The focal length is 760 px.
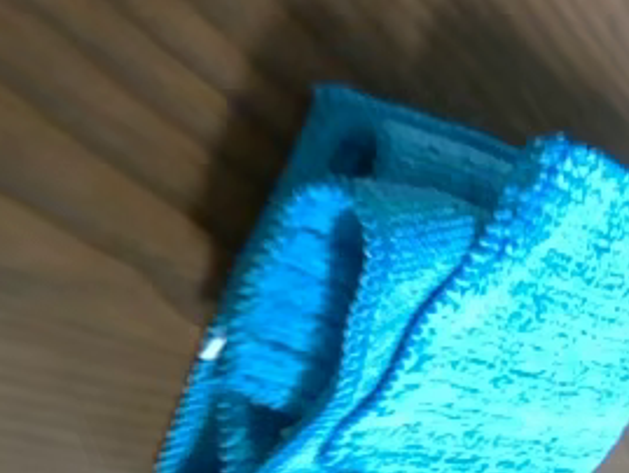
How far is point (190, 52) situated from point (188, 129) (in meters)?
0.015

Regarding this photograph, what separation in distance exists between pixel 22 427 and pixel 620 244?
135 mm

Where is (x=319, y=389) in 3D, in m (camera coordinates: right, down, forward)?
(0.001, 0.032, 0.156)

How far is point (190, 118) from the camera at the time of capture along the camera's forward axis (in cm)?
15.2

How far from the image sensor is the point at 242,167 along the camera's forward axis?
0.165m

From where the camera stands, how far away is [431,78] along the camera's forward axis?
0.194 meters

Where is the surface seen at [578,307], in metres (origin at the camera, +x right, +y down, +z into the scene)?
(0.058, 0.016, 0.177)

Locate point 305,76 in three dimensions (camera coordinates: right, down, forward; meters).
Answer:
(-0.003, -0.034, 0.168)

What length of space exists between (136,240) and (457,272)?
0.064 meters

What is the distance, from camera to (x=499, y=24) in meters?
0.204

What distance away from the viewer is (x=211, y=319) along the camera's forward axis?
0.570ft

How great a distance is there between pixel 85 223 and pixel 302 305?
0.046 meters

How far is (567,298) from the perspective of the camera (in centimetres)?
17.2

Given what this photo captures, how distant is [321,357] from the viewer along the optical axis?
156mm

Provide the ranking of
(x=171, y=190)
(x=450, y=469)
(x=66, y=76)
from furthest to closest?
(x=450, y=469) > (x=171, y=190) > (x=66, y=76)

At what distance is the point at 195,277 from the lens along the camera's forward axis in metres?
0.167

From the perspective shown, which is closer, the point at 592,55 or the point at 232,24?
the point at 232,24

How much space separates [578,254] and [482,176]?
26 mm

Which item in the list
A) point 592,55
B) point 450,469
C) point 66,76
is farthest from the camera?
point 592,55

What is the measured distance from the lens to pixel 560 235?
0.514 feet

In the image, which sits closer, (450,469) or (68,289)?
(68,289)

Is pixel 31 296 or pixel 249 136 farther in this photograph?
pixel 249 136
